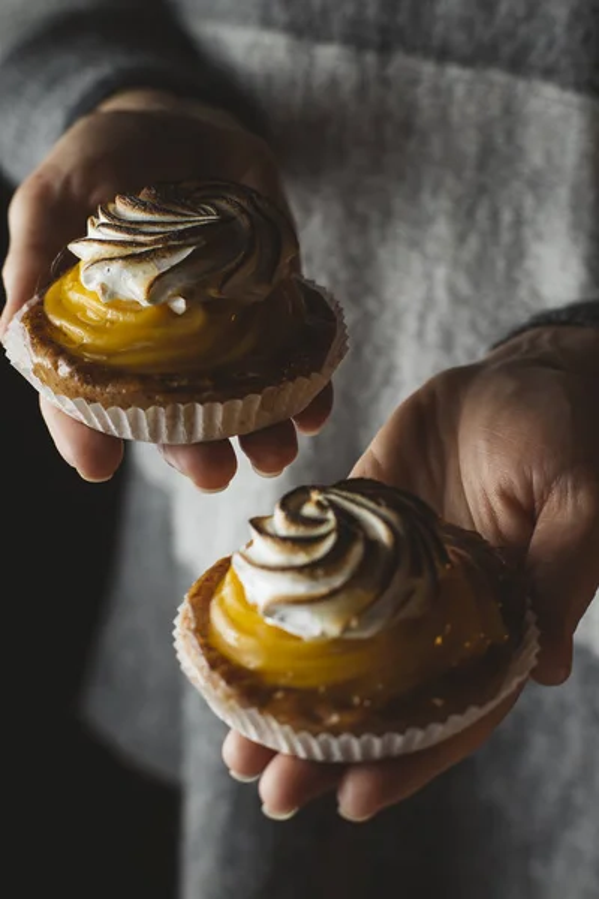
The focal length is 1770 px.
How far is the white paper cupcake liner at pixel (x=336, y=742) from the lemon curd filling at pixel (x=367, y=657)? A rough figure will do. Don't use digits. Two centimetres.
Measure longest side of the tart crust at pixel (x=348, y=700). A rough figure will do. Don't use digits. Seven centimetres.
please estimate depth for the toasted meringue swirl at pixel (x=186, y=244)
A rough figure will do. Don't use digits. Forty-six centimetres.
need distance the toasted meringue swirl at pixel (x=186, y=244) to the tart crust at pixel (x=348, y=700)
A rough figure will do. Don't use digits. Thirteen centimetres.
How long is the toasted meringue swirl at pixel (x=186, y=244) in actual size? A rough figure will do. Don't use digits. Six centimetres.
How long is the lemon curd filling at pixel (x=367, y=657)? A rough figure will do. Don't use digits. Seven centimetres.
